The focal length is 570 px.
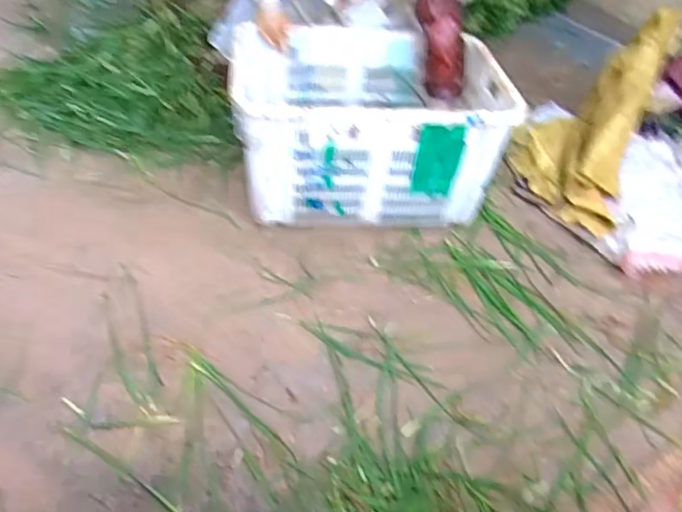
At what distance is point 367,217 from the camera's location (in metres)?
1.528

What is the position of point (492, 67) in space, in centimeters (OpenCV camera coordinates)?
(42.4, -52.5, 158.4)

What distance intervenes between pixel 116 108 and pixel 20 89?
0.338 meters

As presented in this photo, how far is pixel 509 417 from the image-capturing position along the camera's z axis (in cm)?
115.3

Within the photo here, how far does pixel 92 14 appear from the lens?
1.985 meters

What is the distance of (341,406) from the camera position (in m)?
1.124

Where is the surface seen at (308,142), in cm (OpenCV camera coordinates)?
(-7.6, -26.8, 134.3)

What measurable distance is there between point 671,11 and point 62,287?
1.982m

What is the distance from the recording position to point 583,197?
1726 millimetres

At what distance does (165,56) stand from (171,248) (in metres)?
0.858

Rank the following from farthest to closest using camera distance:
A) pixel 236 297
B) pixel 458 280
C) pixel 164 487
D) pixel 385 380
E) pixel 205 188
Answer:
pixel 205 188 > pixel 458 280 > pixel 236 297 > pixel 385 380 > pixel 164 487

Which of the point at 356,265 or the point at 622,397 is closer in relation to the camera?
the point at 622,397

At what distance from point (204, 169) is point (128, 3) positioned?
2.447 feet

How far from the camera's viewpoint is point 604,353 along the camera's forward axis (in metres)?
1.364

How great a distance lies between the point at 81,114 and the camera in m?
1.795

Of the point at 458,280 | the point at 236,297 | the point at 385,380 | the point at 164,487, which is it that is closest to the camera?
the point at 164,487

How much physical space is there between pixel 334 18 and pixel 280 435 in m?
1.269

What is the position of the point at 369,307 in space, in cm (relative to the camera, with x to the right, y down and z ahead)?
(6.8, 12.0, 133.2)

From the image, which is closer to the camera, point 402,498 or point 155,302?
point 402,498

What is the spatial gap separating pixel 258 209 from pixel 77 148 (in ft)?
2.125

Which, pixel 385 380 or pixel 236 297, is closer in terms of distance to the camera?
pixel 385 380

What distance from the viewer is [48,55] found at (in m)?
2.160

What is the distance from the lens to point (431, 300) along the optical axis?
136.0 cm
